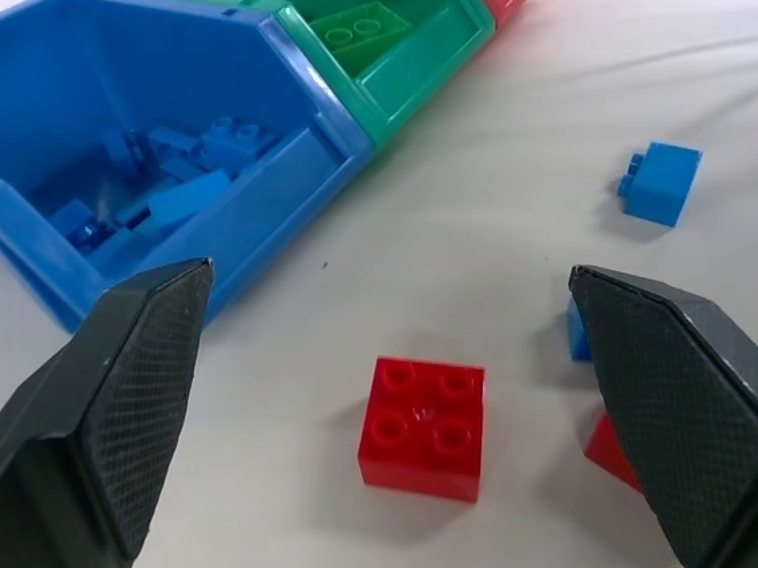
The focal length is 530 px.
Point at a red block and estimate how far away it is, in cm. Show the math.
Location: (421, 427)
Edges: (416, 493), (429, 361)
Apparent span = √((429 - 416)² + (493 - 361)²) = 133 px
True span ≈ 3.5 cm
Depth = focal length · true span / apparent span = 530 · 3.5 / 133 = 13.9 cm
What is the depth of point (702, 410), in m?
0.067
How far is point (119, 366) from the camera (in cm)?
6.5
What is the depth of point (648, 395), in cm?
7.8
